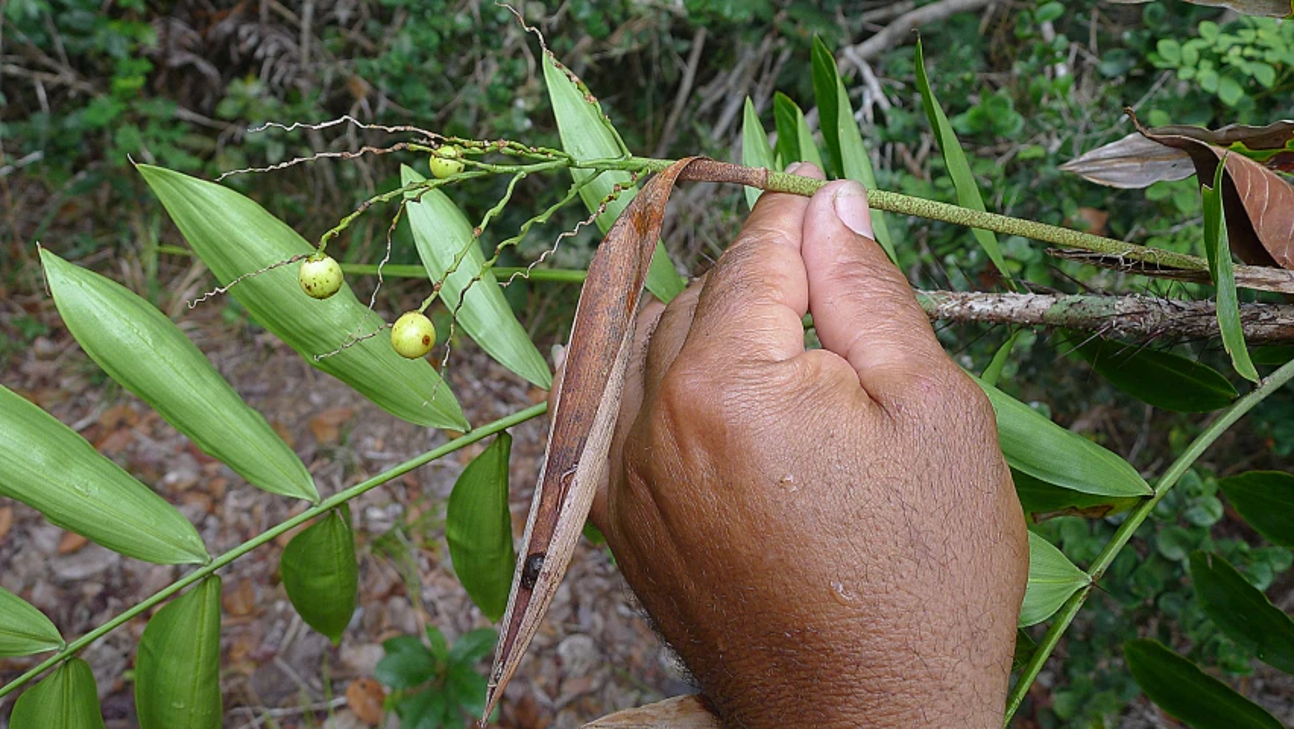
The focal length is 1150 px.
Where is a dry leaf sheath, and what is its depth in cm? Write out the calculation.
Location: (590, 404)
Edges: (485, 714), (685, 158)
Apparent span = sqrt((685 - 485)^2 + (714 - 158)^2) = 591 px
True span ≈ 16.6 cm
Distance from the camera = focal length * true span / apparent span = 1150 * 16.6 / 591 = 32.3 cm
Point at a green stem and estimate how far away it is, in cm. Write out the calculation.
Location: (977, 220)
Edges: (599, 161), (1205, 266)
Apparent span = sqrt((1205 - 599)^2 + (266 - 161)^2) = 615 px
True span ≈ 20.5 cm
Distance from the camera = focal length * true span / apparent span = 1150 * 20.5 / 615 = 38.3 cm
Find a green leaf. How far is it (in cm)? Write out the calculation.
Location: (290, 307)
Edges: (142, 164), (467, 429)
Apparent span = sqrt((467 - 142)^2 + (429 - 164)^2) = 419 px
True span ≈ 15.3 cm
Distance from the camera = focal length * true span / apparent span = 1150 * 15.3 / 419 = 42.0 cm
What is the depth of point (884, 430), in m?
0.323
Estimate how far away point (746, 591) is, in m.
0.328
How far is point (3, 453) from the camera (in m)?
0.393
